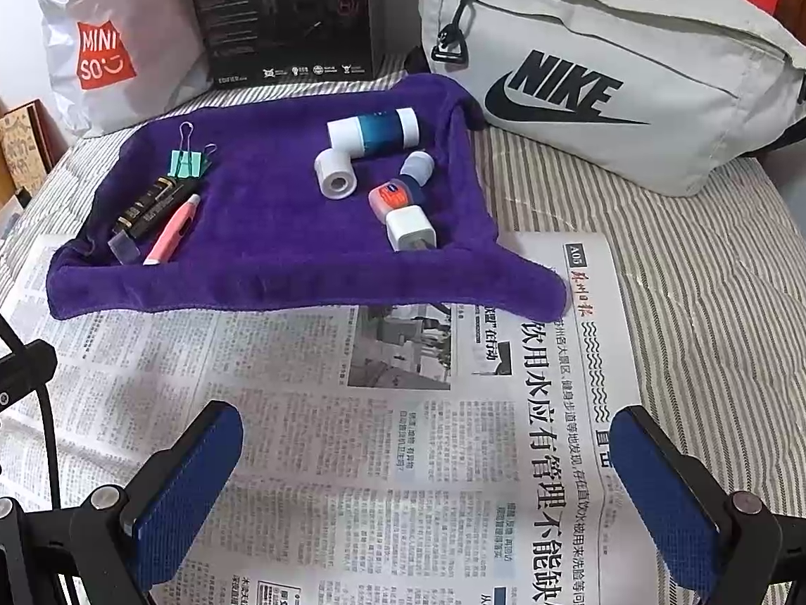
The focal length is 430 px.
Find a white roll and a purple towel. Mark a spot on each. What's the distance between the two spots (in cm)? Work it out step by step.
White roll: at (334, 166), depth ≈ 31.8 cm
Purple towel: at (267, 243), depth ≈ 30.8 cm
Difference in the image plane ≈ 7.6 cm
Depth difference = 31.8 − 30.8 = 1.0 cm
Total distance = √(difference in the image plane² + depth difference²) = √(7.6² + 1.0²) = 7.7 cm
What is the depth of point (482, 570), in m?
0.180
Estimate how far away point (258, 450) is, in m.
0.218
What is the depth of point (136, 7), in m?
0.311
